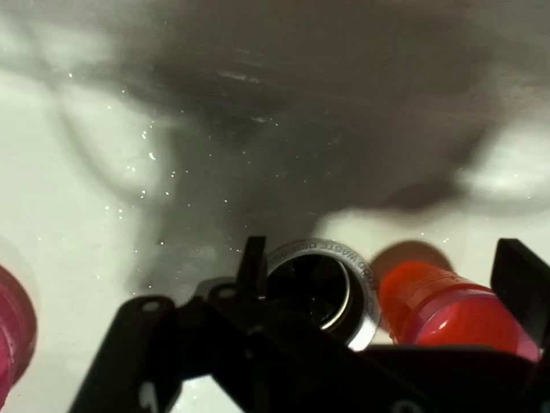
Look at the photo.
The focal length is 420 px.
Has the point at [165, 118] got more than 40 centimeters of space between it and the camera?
No.
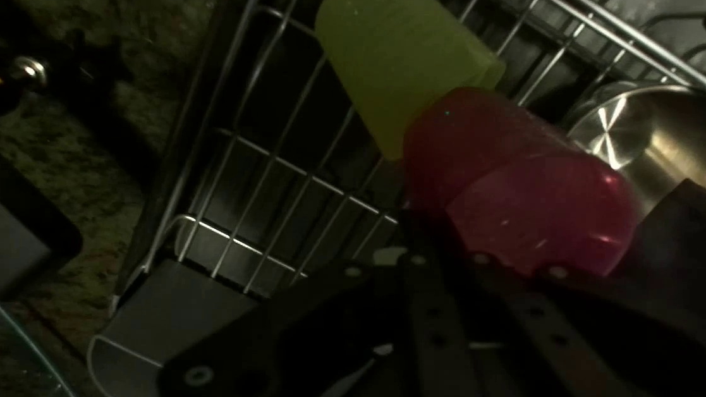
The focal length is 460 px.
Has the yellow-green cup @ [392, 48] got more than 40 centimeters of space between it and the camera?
No.
